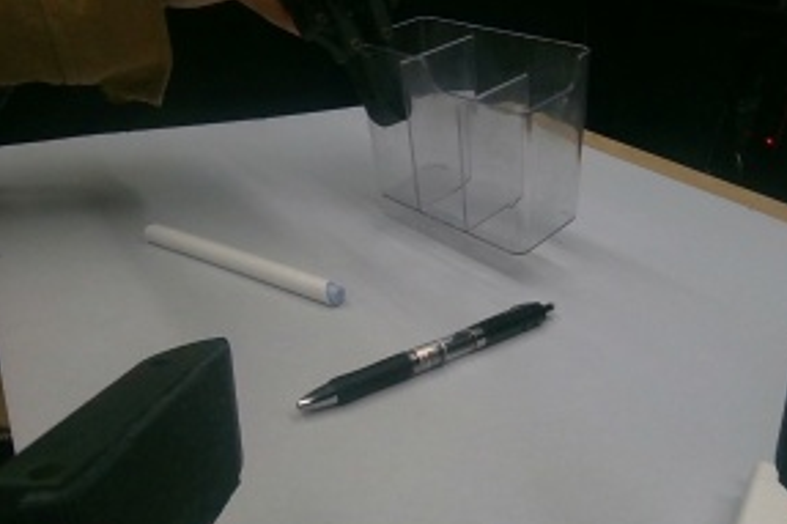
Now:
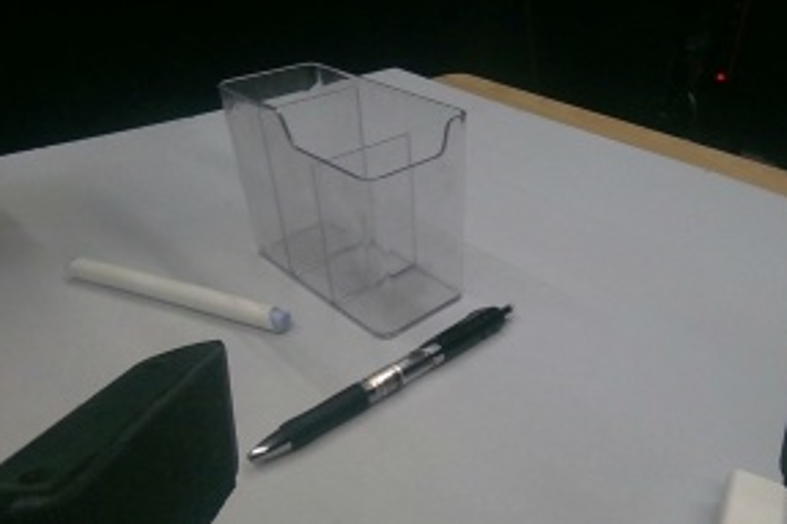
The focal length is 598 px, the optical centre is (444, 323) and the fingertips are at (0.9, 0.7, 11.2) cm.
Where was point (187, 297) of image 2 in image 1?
[250, 268]
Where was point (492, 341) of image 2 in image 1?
[532, 334]
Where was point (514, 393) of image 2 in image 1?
[549, 381]
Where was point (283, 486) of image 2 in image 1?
[324, 439]
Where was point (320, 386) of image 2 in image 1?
[368, 353]
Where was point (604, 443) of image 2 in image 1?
[632, 433]
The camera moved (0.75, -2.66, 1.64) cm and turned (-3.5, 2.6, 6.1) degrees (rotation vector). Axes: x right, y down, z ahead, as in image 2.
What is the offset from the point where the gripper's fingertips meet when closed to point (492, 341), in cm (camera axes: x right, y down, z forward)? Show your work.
In image 1: (532, 334)
Lens distortion: small
Corrected for the turn = (532, 334) rotated by (3.5, -2.6, -6.1) degrees = (503, 290)
Shift in y = 290 - 341 = -51 px
Pixels from centre = 290 - 323 = -33 px
Depth = (focal length * move down - pixels from centre * move ahead) / shift = (598 * (-2.66) - (-33) * 1.64) / (-51) = (-1590.68 - (-54.12)) / (-51) = -1536.56 / (-51) = 30.1 cm
Right of the camera = (x - centre x) * depth / focal length = (492 - 444) * 30.1 / 598 = 2.4 cm
Down from the camera = (y - centre y) * depth / focal length = (341 - 323) * 30.1 / 598 = 0.9 cm
Offset = (right, down, depth) - fingertips = (2.4, 0.9, 30.1) - (0.9, 0.7, 11.2) = (1.5, 0.2, 18.9) cm
Between the fingers? no
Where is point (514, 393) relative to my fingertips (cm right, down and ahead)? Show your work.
In image 1: (549, 381)
Lens distortion: small
Corrected for the turn = (549, 381) rotated by (3.5, -2.6, -6.1) degrees = (525, 334)
Shift in y = 334 - 393 = -59 px
Pixels from centre = 334 - 323 = 11 px
Depth = (focal length * move down - pixels from centre * move ahead) / shift = (598 * (-2.66) - 11 * 1.64) / (-59) = (-1590.68 - 18.04) / (-59) = -1608.72 / (-59) = 27.3 cm
Right of the camera = (x - centre x) * depth / focal length = (514 - 444) * 27.3 / 598 = 3.2 cm
Down from the camera = (y - centre y) * depth / focal length = (393 - 323) * 27.3 / 598 = 3.2 cm
Offset = (right, down, depth) - fingertips = (3.2, 3.2, 27.3) - (0.9, 0.7, 11.2) = (2.3, 2.5, 16.1) cm
Between the fingers? no
